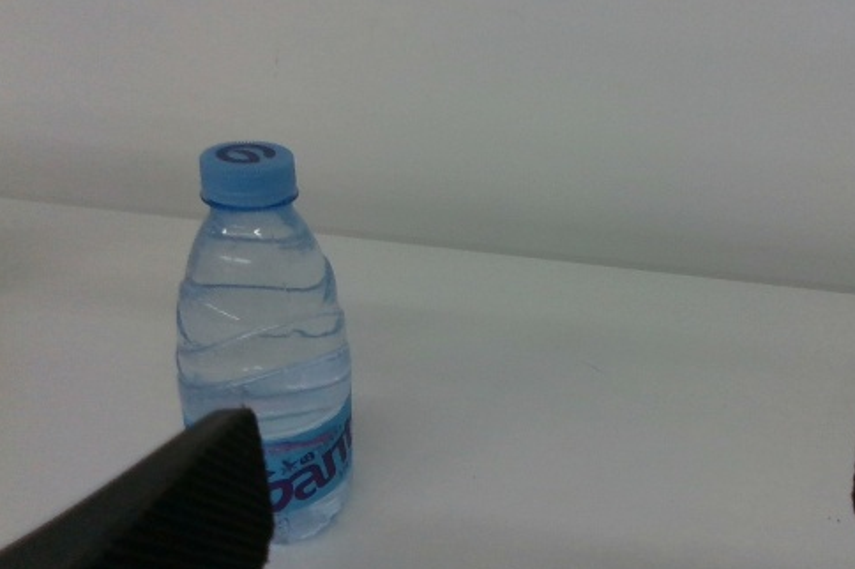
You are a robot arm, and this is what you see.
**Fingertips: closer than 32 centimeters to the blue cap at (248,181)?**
Yes.

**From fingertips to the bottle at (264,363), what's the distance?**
About 0.201 meters.

